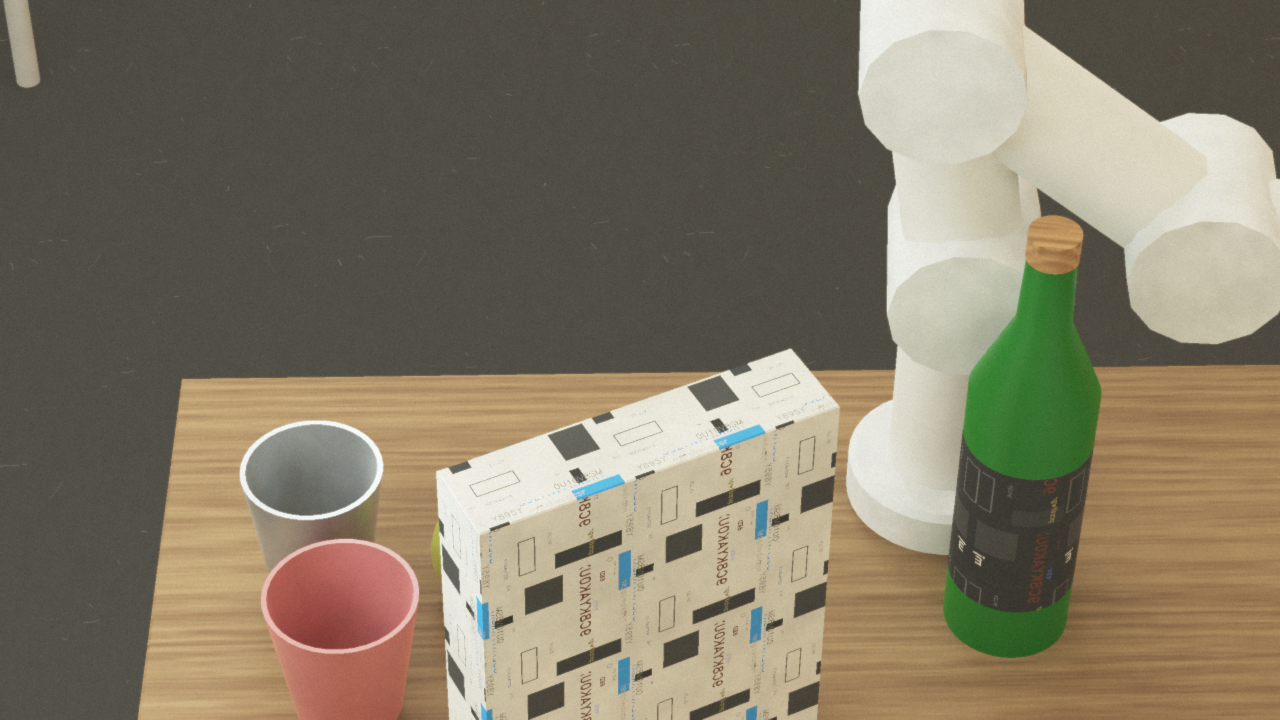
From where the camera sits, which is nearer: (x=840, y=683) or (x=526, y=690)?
(x=526, y=690)

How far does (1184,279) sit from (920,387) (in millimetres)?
189

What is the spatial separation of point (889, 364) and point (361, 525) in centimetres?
150.9

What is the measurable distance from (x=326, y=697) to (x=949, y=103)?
1.605ft

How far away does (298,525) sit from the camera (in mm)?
1718

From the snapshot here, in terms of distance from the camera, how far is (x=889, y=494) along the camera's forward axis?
71.79 inches

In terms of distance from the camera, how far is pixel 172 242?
3.326m

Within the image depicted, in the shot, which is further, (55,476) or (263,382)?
(55,476)

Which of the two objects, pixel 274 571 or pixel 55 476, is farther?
pixel 55 476

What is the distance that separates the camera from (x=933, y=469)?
1816 mm

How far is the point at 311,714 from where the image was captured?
1701 millimetres

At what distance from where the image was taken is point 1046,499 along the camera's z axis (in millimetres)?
1681

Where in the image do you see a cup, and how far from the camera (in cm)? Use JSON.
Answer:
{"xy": [340, 615], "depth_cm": 173.7}

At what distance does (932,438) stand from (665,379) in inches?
8.90

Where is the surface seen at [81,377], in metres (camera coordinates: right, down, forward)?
(-0.602, 0.019, 3.156)

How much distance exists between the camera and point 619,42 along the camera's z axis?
11.884 ft

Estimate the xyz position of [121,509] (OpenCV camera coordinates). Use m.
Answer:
(-0.532, 0.154, 3.006)

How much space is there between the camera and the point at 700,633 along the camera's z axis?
1594 millimetres
